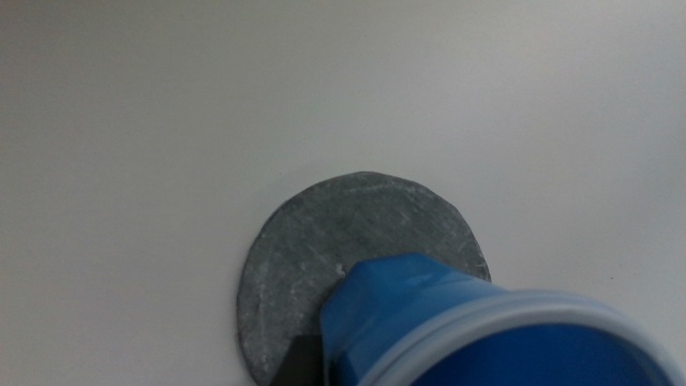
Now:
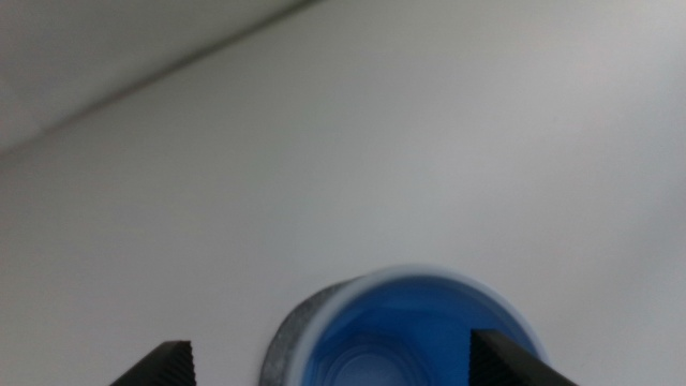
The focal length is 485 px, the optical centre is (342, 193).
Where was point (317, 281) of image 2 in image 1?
[308, 174]
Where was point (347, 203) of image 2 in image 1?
[346, 80]
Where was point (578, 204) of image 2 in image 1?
[621, 91]
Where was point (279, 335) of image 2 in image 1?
[262, 236]
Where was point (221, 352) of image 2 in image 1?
[192, 254]
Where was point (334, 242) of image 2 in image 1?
[330, 128]
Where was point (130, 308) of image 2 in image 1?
[78, 201]
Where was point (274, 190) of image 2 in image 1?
[255, 61]
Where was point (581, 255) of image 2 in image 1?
[620, 151]
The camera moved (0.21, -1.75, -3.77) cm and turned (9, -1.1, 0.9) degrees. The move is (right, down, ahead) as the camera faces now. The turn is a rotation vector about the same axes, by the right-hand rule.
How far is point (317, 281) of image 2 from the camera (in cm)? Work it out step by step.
Same point in image 1: (308, 174)
Lens distortion: small
With the camera's turn undone = (308, 174) rotated by (-9, 1.1, -0.9) degrees = (317, 251)
Parallax in y = 251 - 281 = -30 px
Pixels from centre = 251 - 193 = 58 px
Depth = (focal length * move down - pixels from centre * move ahead) / parallax = (485 * (-1.75) - 58 * (-3.77)) / (-30) = (-848.75 - (-218.66)) / (-30) = -630.09 / (-30) = 21.0 cm
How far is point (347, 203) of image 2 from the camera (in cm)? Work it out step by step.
Same point in image 1: (346, 80)
Lens distortion: small
With the camera's turn undone = (346, 80) rotated by (-9, 1.1, -0.9) degrees = (354, 158)
Parallax in y = 158 - 203 = -45 px
Pixels from centre = 158 - 193 = -35 px
Depth = (focal length * move down - pixels from centre * move ahead) / parallax = (485 * (-1.75) - (-35) * (-3.77)) / (-45) = (-848.75 - 131.95) / (-45) = -980.7 / (-45) = 21.8 cm
